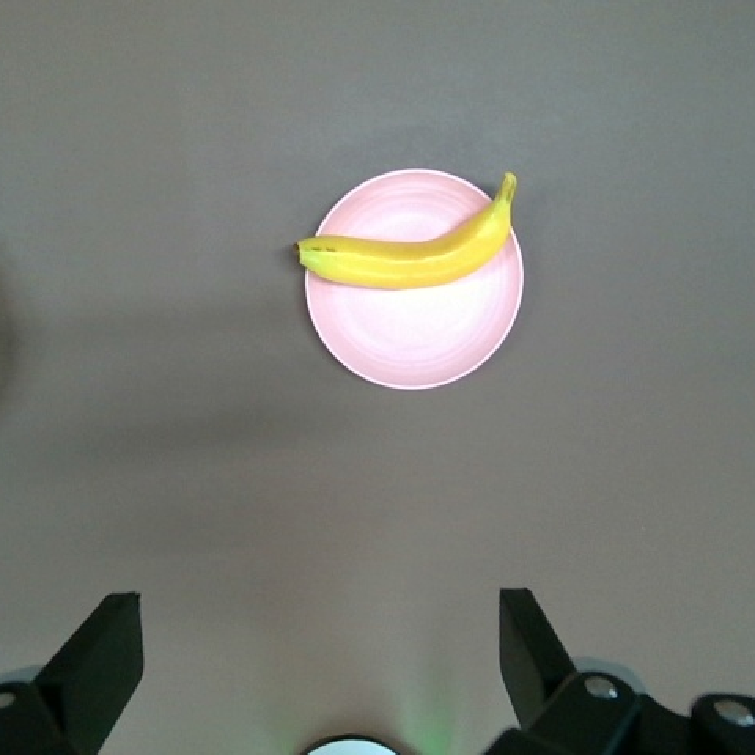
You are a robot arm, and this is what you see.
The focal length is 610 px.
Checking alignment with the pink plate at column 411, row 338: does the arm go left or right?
Right.
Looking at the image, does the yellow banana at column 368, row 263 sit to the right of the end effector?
Yep.
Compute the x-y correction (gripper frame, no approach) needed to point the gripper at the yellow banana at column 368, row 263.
Right by 21 millimetres and up by 117 millimetres.
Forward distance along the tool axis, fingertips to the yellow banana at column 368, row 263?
Approx. 369 millimetres.
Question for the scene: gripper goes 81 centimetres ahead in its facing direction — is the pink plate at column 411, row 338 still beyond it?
Nope.
